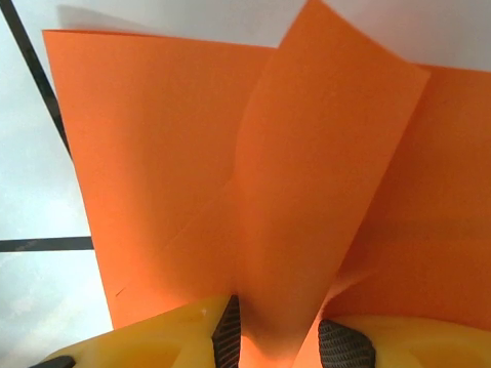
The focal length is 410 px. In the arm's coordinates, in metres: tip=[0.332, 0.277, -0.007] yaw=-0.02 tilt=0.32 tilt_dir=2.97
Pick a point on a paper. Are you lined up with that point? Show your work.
Paper: pixel (319, 150)
Where the gripper would land: (296, 313)
Offset right in the image ≈ 0.006 m
Offset up in the image ≈ 0.043 m
Image right, in the arm's axes = (cos(yaw), sin(yaw)) = (cos(-0.02), sin(-0.02)) = (1.000, -0.020)
Image up, in the arm's axes = (-sin(yaw), cos(yaw)) = (0.020, 1.000)
Move = offset right × image right + offset up × image up = 0.006 × (1.000, -0.020) + 0.043 × (0.020, 1.000) = (0.007, 0.043) m
Target = tip + move = (0.332, 0.277) + (0.007, 0.043) = (0.339, 0.320) m
Distance to move = √(0.007² + 0.043²) = 0.044 m
Lined up (within 0.02 m)? 0.044 ≥ 0.02, so no
